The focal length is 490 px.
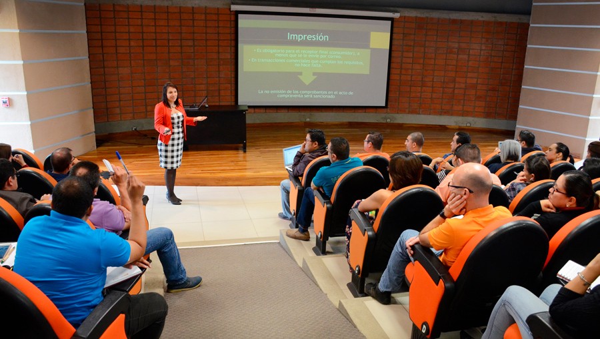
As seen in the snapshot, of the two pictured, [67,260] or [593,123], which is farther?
[593,123]

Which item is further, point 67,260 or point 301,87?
point 301,87

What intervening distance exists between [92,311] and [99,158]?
5665 millimetres

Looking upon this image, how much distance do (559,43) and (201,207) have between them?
625 centimetres

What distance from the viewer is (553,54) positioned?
790 cm

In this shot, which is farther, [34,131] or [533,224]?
[34,131]

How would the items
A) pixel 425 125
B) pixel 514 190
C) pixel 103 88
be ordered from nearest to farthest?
pixel 514 190, pixel 103 88, pixel 425 125

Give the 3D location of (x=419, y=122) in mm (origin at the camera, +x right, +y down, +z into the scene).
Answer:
(2443, -965, 10109)

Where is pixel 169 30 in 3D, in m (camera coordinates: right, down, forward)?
(-2.25, -2.40, 8.50)

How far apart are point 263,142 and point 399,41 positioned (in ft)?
11.6

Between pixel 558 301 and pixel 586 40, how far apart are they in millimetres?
7107

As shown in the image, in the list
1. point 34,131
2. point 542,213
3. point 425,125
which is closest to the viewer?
point 542,213

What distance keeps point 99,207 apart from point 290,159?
2205 mm

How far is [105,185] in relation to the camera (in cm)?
320

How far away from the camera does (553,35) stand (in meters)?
7.88

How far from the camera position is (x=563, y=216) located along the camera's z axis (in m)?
2.46

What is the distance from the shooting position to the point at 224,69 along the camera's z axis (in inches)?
356

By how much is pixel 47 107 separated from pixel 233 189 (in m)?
2.89

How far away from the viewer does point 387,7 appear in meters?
9.41

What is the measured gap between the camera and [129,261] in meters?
2.19

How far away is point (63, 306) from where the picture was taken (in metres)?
1.94

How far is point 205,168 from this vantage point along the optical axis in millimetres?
6691

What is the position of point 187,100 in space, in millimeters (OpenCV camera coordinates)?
(-2042, -1254, 8953)
